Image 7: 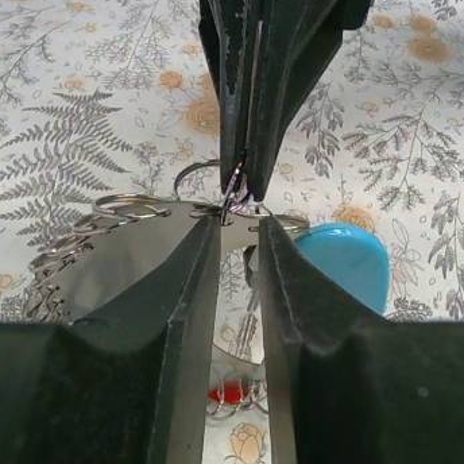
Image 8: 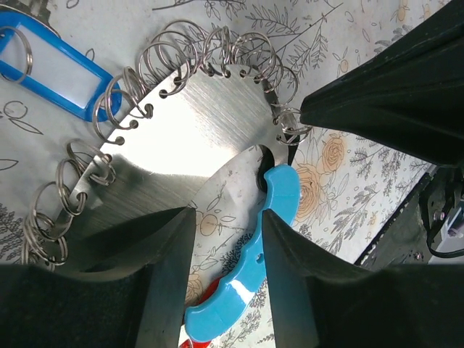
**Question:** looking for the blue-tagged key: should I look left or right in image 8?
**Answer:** left

